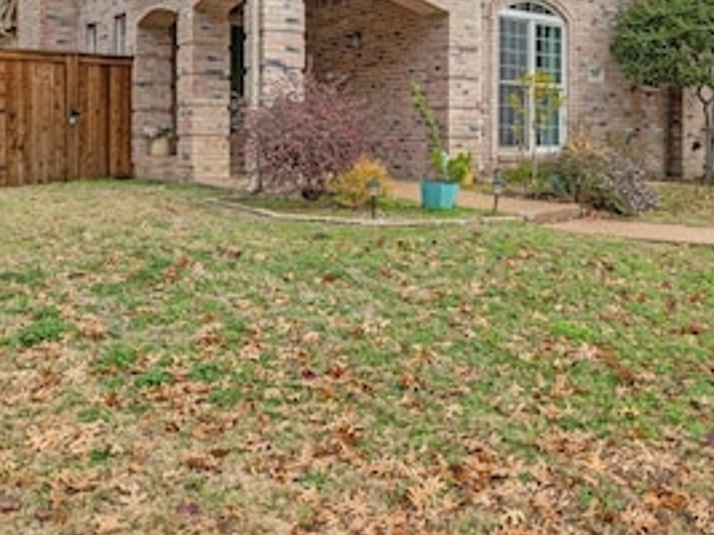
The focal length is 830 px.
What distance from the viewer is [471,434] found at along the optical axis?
3.95 m

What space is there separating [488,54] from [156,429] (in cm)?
984

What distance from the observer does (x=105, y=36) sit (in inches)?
606

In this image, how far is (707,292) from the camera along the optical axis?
19.1 ft

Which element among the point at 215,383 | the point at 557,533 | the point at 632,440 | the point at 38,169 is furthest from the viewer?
the point at 38,169

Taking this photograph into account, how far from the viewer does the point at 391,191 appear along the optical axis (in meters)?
10.1

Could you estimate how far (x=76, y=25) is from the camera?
17.0 meters

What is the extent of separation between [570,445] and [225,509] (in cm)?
148

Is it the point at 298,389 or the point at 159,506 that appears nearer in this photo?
the point at 159,506

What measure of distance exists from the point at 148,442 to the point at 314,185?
17.8 feet

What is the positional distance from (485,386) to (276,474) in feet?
4.01

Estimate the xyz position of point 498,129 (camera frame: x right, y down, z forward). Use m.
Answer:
(2.29, -2.22, 13.12)

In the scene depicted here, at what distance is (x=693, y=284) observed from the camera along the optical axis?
6.00 meters

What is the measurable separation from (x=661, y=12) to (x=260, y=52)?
6921 millimetres

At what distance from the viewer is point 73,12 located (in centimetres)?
1697

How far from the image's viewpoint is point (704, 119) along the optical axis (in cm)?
1479

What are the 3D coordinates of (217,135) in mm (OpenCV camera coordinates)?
(-1826, -1852, 11841)

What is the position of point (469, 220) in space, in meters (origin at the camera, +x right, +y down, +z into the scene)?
(1.14, -0.47, 8.29)

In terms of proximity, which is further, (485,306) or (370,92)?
(370,92)

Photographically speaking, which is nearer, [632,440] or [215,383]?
[632,440]

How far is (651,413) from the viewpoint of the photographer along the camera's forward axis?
4.07 m

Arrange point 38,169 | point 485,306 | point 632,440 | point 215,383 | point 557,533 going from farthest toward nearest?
point 38,169 → point 485,306 → point 215,383 → point 632,440 → point 557,533

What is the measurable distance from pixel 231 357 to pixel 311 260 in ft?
5.75
